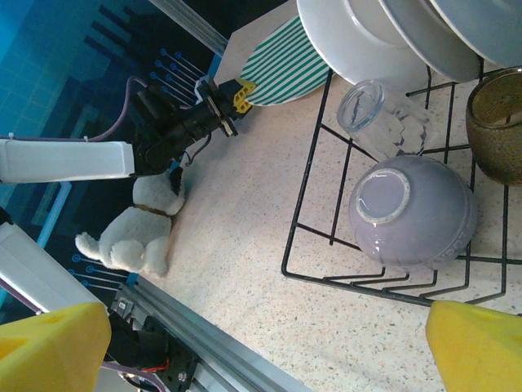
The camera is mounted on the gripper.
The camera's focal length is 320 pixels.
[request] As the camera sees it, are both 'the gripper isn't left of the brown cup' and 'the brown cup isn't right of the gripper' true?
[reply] no
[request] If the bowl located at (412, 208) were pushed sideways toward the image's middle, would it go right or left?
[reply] left
